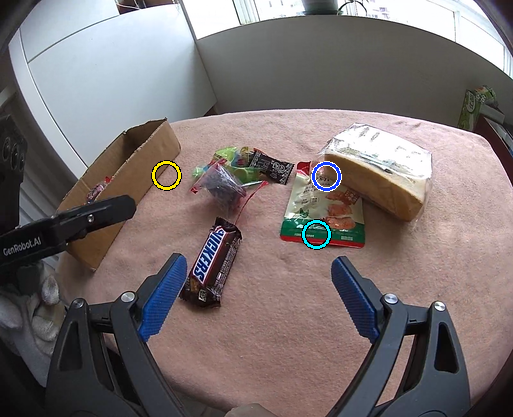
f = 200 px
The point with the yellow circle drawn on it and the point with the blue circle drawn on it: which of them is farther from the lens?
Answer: The point with the yellow circle drawn on it, I'd say.
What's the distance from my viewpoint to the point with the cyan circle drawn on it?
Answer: Estimated at 16.4 centimetres.
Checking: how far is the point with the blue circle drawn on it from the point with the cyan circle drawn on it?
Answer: The distance is about 5.9 centimetres.
